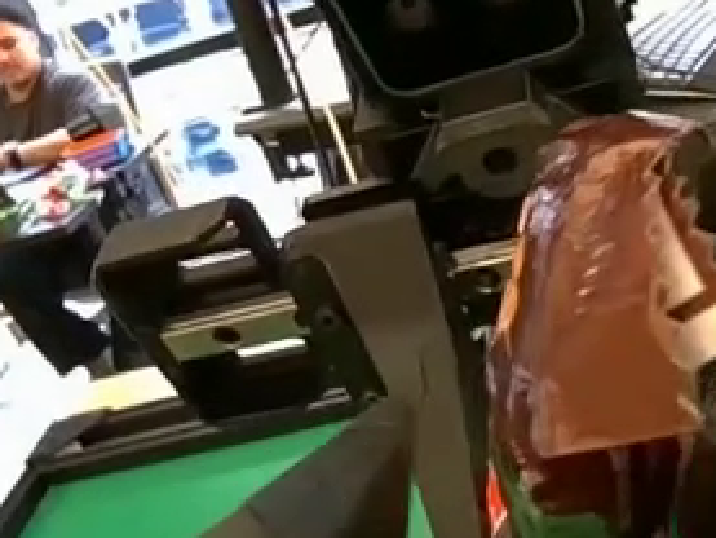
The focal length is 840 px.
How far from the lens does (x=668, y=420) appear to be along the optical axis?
86 mm

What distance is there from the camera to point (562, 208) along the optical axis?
0.313 feet

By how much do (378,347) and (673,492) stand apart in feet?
0.227

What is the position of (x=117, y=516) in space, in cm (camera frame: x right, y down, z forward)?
(-17.9, 18.7, 64.5)

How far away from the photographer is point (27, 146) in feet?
7.220

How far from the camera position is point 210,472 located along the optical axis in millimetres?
657

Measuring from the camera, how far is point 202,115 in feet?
11.221

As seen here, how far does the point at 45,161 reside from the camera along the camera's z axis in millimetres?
2185

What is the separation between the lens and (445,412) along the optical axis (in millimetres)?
144

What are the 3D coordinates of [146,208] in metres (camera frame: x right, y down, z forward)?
(-0.561, -0.161, 2.321)

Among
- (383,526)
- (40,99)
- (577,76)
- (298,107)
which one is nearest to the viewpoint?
(383,526)

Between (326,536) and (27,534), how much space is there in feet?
2.201

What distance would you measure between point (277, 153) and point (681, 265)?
106.3 centimetres

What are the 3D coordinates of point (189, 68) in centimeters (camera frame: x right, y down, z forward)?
(-63.8, -77.4, 334.2)

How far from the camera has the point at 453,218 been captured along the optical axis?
172mm

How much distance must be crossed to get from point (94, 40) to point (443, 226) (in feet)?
11.157

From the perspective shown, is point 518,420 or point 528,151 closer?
point 518,420

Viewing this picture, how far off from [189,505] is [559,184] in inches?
22.85

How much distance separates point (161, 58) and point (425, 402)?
337.8cm

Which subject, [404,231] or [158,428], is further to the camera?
[158,428]

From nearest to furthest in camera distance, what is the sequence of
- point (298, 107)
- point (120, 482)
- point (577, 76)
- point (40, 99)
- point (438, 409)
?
point (438, 409) < point (577, 76) < point (120, 482) < point (298, 107) < point (40, 99)

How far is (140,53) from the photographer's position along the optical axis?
3.326 m

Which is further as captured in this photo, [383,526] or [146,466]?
[146,466]
